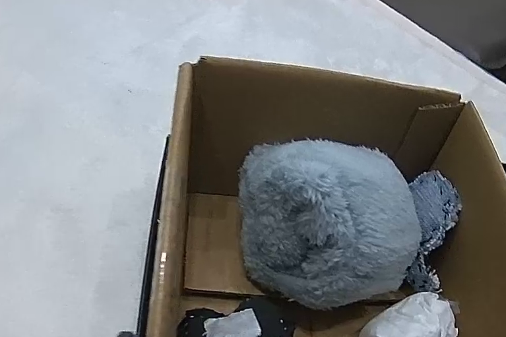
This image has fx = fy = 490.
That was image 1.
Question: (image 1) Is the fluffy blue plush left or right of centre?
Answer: right

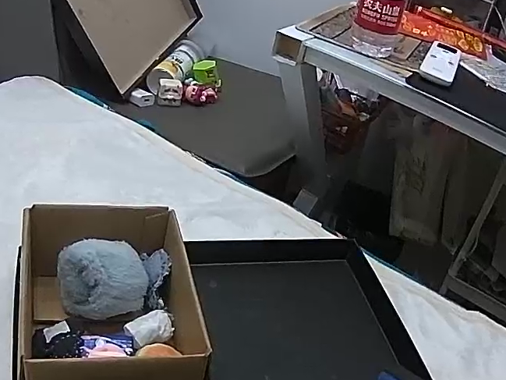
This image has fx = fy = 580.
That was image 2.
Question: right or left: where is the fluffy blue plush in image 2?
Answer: left

